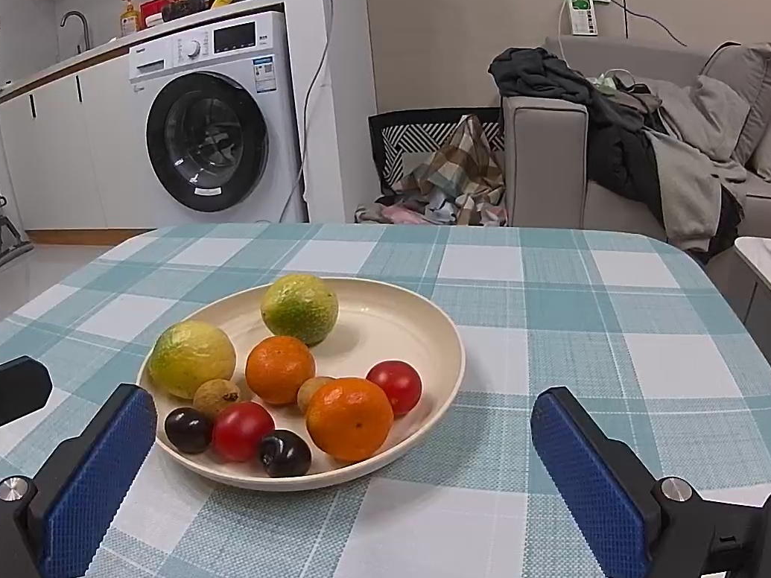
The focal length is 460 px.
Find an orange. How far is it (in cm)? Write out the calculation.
Position in the image: (349, 414)
Edges: (328, 453), (369, 382)
Apparent span = sqrt((369 - 328)^2 + (453 - 382)^2) = 82 px
Real span ≈ 3.9 cm
Depth = focal length * real span / apparent span = 460 * 3.9 / 82 = 21.9 cm
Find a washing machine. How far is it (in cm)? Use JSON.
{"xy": [212, 94], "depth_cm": 132.8}
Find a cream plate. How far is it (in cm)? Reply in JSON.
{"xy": [382, 323], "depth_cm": 32.1}
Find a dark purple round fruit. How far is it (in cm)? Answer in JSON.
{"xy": [283, 451], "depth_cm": 19.5}
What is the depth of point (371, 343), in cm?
30.3
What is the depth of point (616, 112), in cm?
93.1
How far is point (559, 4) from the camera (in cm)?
134.7
